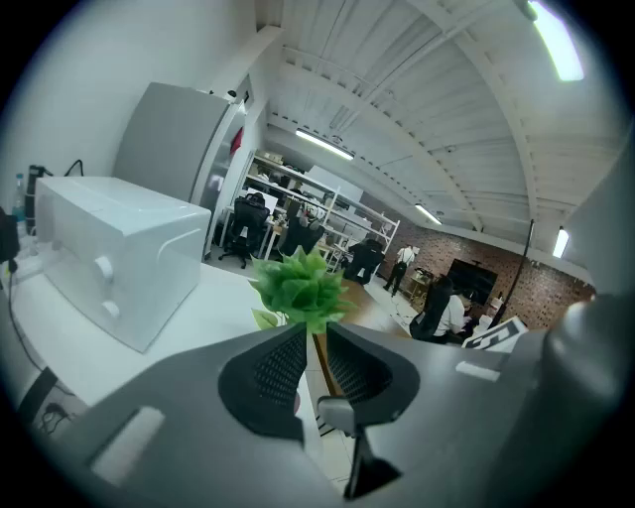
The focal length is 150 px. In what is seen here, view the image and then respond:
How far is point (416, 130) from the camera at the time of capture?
1.692 meters

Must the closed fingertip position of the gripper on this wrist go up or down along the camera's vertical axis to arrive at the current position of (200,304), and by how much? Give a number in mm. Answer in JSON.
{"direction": "down", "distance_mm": 101}

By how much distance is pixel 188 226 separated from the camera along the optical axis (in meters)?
0.266

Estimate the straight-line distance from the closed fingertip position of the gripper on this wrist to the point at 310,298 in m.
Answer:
0.108

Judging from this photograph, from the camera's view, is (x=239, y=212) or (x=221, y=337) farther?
(x=239, y=212)

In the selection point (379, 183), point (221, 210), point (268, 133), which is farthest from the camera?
point (379, 183)

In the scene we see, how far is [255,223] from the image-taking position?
81.97 inches

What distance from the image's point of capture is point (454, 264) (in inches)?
130.52

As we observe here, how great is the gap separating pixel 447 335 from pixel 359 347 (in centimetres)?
210.3

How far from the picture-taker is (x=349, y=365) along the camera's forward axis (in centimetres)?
8.1

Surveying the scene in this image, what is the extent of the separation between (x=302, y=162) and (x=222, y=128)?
12.575 feet

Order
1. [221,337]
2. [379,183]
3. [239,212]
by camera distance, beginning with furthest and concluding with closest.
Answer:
[379,183]
[239,212]
[221,337]

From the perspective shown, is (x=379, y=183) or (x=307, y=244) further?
(x=379, y=183)

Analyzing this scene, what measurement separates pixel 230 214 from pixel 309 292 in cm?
281.1

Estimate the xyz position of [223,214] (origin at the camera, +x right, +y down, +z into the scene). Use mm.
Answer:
(-1763, -701, 2513)

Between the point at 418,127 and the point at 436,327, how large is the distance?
276.9cm

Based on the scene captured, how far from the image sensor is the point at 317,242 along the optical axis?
2.309 metres

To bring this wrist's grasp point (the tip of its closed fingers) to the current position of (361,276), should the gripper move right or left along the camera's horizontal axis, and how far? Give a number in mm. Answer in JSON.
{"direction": "right", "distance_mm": 740}

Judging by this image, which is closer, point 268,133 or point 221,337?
point 221,337

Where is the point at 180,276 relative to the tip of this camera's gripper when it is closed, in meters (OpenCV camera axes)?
(-0.340, 0.006, 0.175)

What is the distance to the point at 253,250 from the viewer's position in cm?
249.9

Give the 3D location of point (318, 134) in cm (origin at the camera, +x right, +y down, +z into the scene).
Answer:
(3.8, -272.9, 294.9)

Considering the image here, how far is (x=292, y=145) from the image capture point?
3.115 m

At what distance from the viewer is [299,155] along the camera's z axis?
359.2cm

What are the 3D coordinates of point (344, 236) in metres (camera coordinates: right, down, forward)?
(0.665, -0.372, 3.581)

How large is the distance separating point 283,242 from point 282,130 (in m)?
2.817

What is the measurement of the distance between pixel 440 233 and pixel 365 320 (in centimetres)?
522.3
